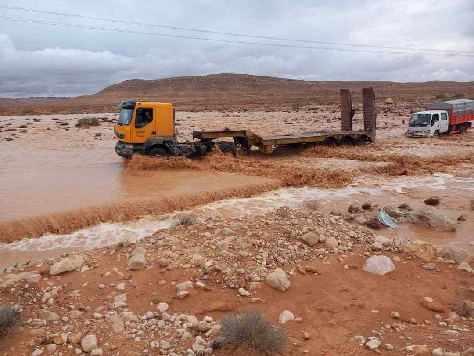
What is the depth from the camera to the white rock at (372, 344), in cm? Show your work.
Edges: (365, 344), (380, 344)
Physical size across the line of sight ≈ 17.8 cm
Size in pixels = 380 − 365 = 15 px
Focal length ≈ 360 px
Distance from the camera = focal length × physical size ÷ size in pixels = 360 × 17.8 ÷ 15 = 427.2 cm
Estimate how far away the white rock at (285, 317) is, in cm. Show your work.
Edges: (278, 317), (294, 317)
Physical size across the line of sight ≈ 21.3 cm
Size in pixels = 294 − 278 = 16 px
Distance from the camera = focal length × physical size ÷ size in pixels = 360 × 21.3 ÷ 16 = 479.2 cm
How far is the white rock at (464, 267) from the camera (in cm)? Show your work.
Edges: (457, 265), (473, 270)
Physical size across the line of sight ≈ 29.9 cm
Size in pixels = √((473 − 457)² + (270 − 265)²) = 17 px
Distance from the camera = focal length × physical size ÷ size in pixels = 360 × 29.9 ÷ 17 = 633.2 cm
